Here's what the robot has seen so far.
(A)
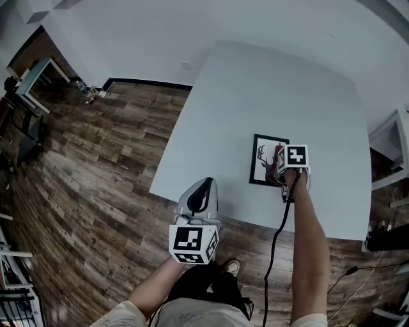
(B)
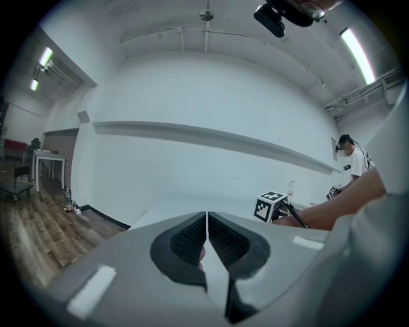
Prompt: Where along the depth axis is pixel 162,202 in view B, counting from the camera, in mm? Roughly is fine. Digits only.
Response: 635

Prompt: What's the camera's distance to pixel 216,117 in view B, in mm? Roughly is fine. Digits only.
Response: 994

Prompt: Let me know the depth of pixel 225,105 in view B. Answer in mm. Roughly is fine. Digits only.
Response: 1013

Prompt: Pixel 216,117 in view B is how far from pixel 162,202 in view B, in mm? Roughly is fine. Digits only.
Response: 967

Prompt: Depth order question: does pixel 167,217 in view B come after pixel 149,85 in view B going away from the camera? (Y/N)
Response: N

